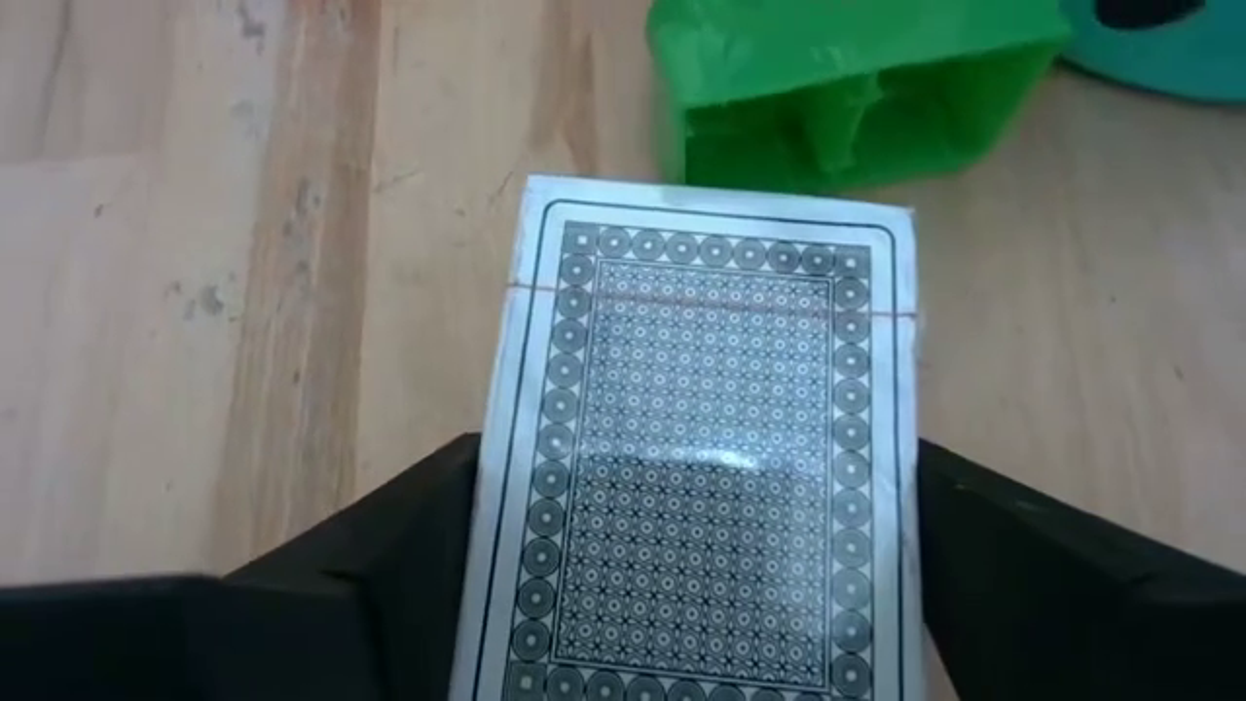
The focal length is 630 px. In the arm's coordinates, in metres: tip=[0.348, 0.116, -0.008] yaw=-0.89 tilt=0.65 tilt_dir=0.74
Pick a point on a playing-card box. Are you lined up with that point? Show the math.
Playing-card box: pixel (701, 448)
Spot straight below the gripper: (687, 462)
Error right in the picture ≈ 0.001 m
Error up in the picture ≈ 0.000 m
Picture right, in the arm's axes = (cos(yaw), sin(yaw)) = (cos(-0.89), sin(-0.89)) = (0.629, -0.777)
Picture up, in the arm's axes = (-sin(yaw), cos(yaw)) = (0.777, 0.629)
Move = error right × picture right + error up × picture up = 0.001 × (0.629, -0.777) + 0.000 × (0.777, 0.629) = (0.001, -0.001) m
New position = tip + move = (0.348, 0.116) + (0.001, -0.001) = (0.349, 0.115) m
Distance to move = √(0.001² + (-0.001)²) = 0.001 m
Lined up (within 0.02 m)? 0.001 < 0.02, so yes
